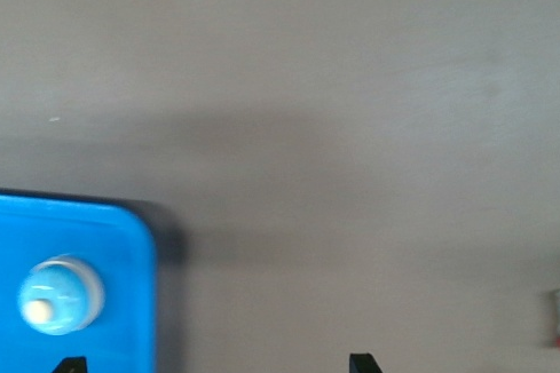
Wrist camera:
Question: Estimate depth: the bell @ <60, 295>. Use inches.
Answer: 13.7 inches

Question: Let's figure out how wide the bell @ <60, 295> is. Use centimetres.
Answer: 6.4 centimetres

